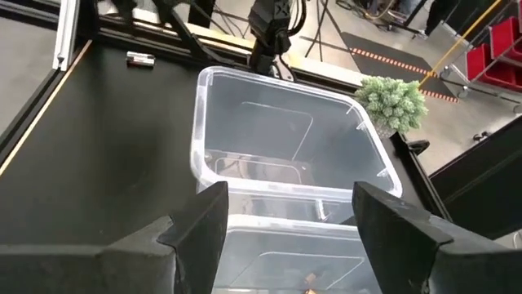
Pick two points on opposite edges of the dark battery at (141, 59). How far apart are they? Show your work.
Actual size ~ 5.2 cm
Opposite edges: (127, 58), (154, 61)
Size in the image = sqrt((154 - 127)**2 + (61 - 58)**2) = 27 px
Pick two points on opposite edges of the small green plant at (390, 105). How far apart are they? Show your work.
Actual size ~ 10.6 cm
Opposite edges: (388, 126), (393, 79)
Size in the image = sqrt((393 - 388)**2 + (126 - 79)**2) = 47 px
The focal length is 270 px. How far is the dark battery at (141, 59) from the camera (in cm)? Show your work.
Depth = focal length * actual size / size in the image = 270 * 5.2 / 27 = 52.0 cm
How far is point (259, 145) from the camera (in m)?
0.449
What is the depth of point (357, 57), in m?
3.148
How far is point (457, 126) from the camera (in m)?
2.817
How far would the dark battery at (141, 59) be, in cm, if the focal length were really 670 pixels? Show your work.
Depth = focal length * actual size / size in the image = 670 * 5.2 / 27 = 129.0 cm
